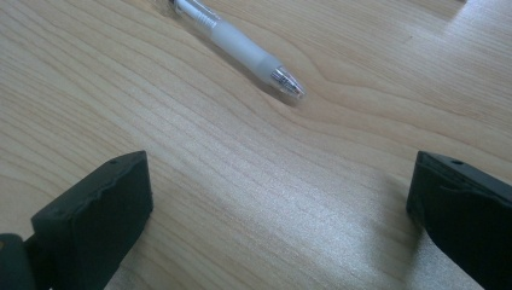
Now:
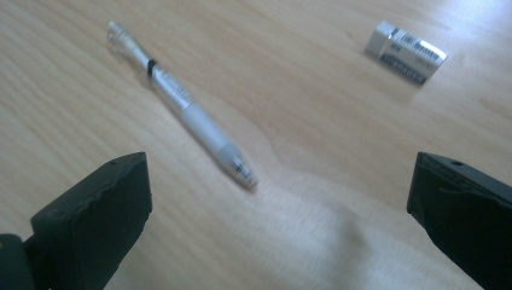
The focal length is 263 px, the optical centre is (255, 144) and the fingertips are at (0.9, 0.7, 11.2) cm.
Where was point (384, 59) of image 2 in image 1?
out of view
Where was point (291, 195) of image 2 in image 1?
[341, 106]
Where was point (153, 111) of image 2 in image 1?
[178, 38]
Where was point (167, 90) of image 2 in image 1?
[192, 11]
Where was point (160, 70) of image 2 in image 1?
out of view
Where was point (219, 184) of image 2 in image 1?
[260, 101]
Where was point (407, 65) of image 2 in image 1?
out of view
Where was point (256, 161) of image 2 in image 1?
[298, 77]
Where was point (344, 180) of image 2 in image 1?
[397, 91]
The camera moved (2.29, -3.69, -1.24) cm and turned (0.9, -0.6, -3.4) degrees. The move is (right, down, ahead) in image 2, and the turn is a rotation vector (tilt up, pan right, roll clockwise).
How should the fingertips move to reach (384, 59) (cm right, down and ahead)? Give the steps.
Same point in image 1: out of view, so can't triangulate
Depth by eye ≈ 16.9 cm
Right of the camera = (x - centre x) * depth / focal length = (384 - 255) * 16.9 / 263 = 8.3 cm
Down from the camera = (y - centre y) * depth / focal length = (59 - 144) * 16.9 / 263 = -5.5 cm
Offset = (right, down, depth) - fingertips = (8.3, -5.5, 16.9) - (0.9, 0.7, 11.2) = (7.4, -6.2, 5.7) cm
Between the fingers? no
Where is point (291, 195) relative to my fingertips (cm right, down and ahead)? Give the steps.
Same point in image 1: (341, 106)
Lens distortion: small
With the camera's turn undone = (341, 106) rotated by (-0.9, 0.6, 3.4) degrees = (346, 115)
Shift in y = 115 - 195 = -80 px
Pixels from centre = 115 - 144 = -29 px
Depth = (focal length * move down - pixels from centre * move ahead) / shift = (263 * (-3.69) - (-29) * (-1.24)) / (-80) = (-970.47 - 35.96) / (-80) = -1006.43 / (-80) = 12.6 cm
Right of the camera = (x - centre x) * depth / focal length = (291 - 255) * 12.6 / 263 = 1.7 cm
Down from the camera = (y - centre y) * depth / focal length = (195 - 144) * 12.6 / 263 = 2.4 cm
Offset = (right, down, depth) - fingertips = (1.7, 2.4, 12.6) - (0.9, 0.7, 11.2) = (0.8, 1.7, 1.4) cm
Between the fingers? no
